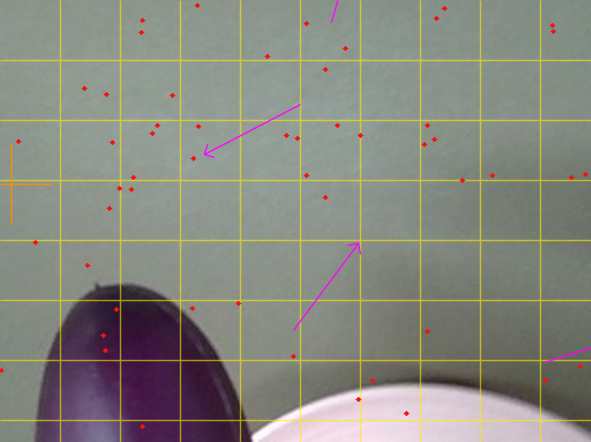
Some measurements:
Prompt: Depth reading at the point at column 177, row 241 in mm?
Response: About 336mm

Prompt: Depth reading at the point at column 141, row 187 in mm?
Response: About 339mm

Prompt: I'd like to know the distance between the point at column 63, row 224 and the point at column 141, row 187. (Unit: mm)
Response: About 39mm

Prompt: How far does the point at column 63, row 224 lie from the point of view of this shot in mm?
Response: About 348mm

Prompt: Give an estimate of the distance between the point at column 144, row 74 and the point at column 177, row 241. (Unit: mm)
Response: About 67mm

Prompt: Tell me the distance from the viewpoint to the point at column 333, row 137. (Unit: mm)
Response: About 320mm

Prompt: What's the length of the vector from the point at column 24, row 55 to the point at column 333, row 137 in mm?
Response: About 135mm

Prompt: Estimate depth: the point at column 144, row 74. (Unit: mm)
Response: About 337mm

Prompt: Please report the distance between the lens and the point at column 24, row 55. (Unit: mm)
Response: About 349mm

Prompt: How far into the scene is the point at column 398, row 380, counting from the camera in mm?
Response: About 317mm

